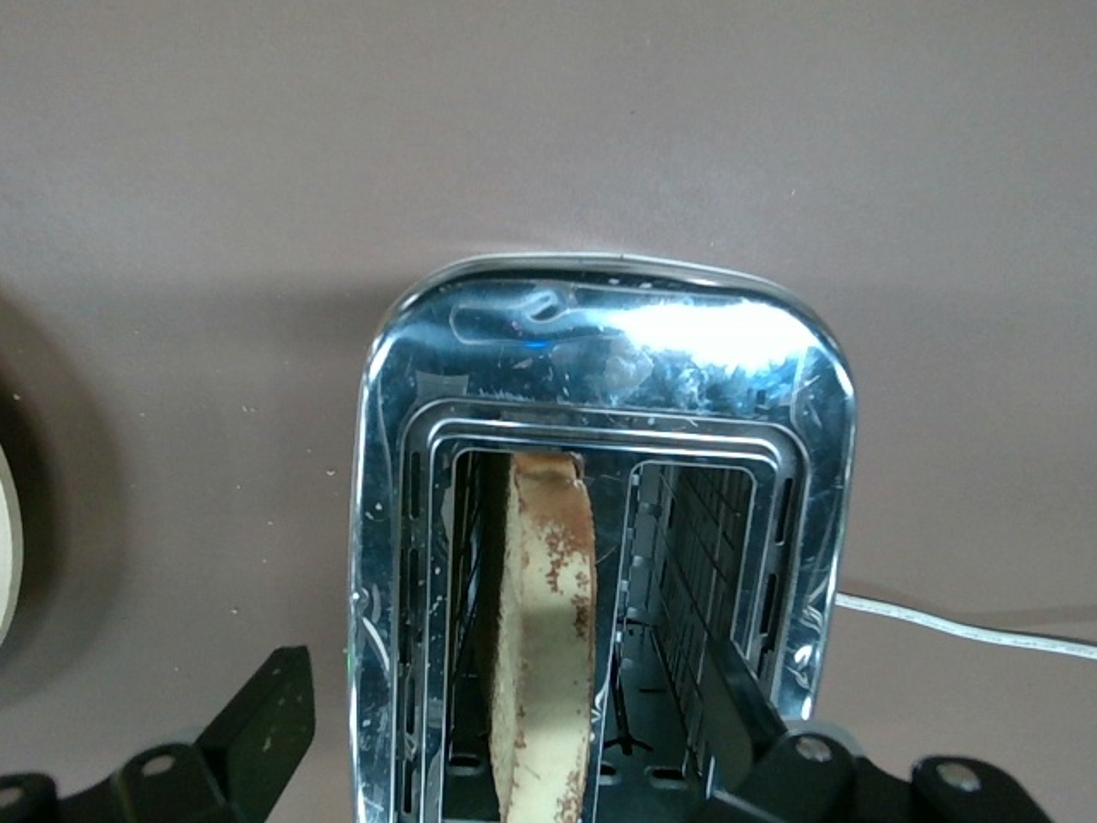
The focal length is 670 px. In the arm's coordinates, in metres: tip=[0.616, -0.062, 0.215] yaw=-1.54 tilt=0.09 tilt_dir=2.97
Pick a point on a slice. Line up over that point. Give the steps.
Slice: pixel (542, 664)
Going straight down, the gripper lands at: (509, 650)
Error right in the image ≈ 0.008 m
Error up in the image ≈ -0.002 m
Image right, in the arm's axes = (cos(yaw), sin(yaw)) = (cos(-1.54), sin(-1.54)) = (0.031, -1.000)
Image up, in the arm's axes = (-sin(yaw), cos(yaw)) = (1.000, 0.031)
Move = error right · image right + error up · image up = 0.008 · (0.031, -1.000) + (-0.002) · (1.000, 0.031) = (-0.002, -0.008) m
Goal = tip + move = (0.616, -0.062) + (-0.002, -0.008) = (0.614, -0.070) m
Distance to move = √((-0.002)² + (-0.008)²) = 0.008 m
Lined up already (within 0.02 m)? 0.008 < 0.02, so yes
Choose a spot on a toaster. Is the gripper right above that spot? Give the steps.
Toaster: pixel (695, 390)
Going straight down, the gripper lands at: (509, 650)
Error right in the image ≈ 0.051 m
Error up in the image ≈ 0.060 m
Image right, in the arm's axes = (cos(yaw), sin(yaw)) = (cos(-1.54), sin(-1.54)) = (0.031, -1.000)
Image up, in the arm's axes = (-sin(yaw), cos(yaw)) = (1.000, 0.031)
Move = error right · image right + error up · image up = 0.051 · (0.031, -1.000) + 0.060 · (1.000, 0.031) = (0.062, -0.049) m
Goal = tip + move = (0.616, -0.062) + (0.062, -0.049) = (0.678, -0.111) m
Distance to move = √(0.062² + (-0.049)²) = 0.079 m
Lined up (within 0.02 m)? 0.079 ≥ 0.02, so no
